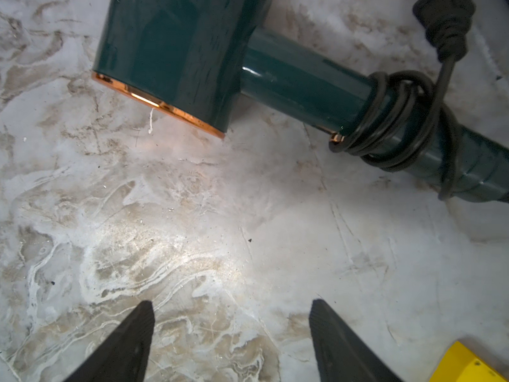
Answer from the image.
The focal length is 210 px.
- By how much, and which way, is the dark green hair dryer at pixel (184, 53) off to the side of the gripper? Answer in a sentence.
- The side offset from the fingertips to the dark green hair dryer at pixel (184, 53) works out to 0.02 m to the left.
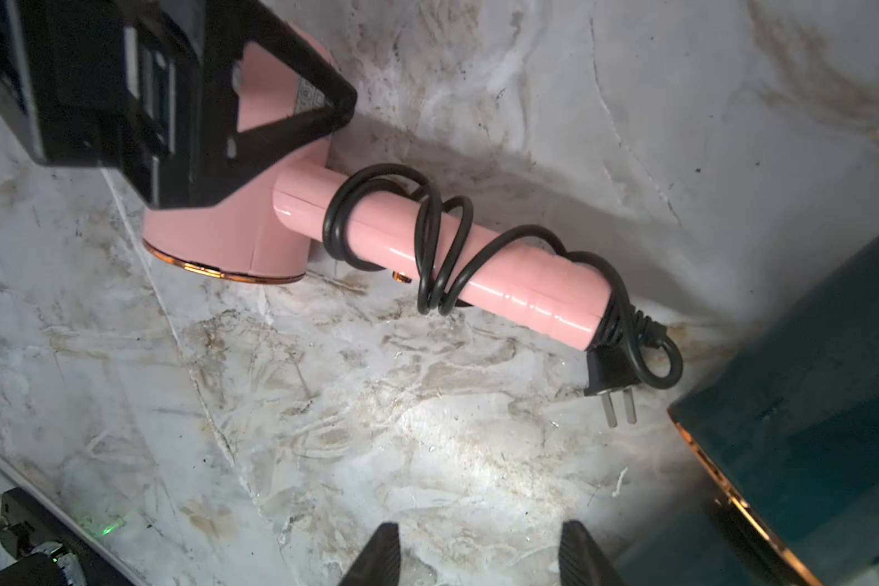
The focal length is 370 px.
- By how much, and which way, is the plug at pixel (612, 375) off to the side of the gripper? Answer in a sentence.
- The side offset from the fingertips to the plug at pixel (612, 375) works out to 0.06 m to the right.
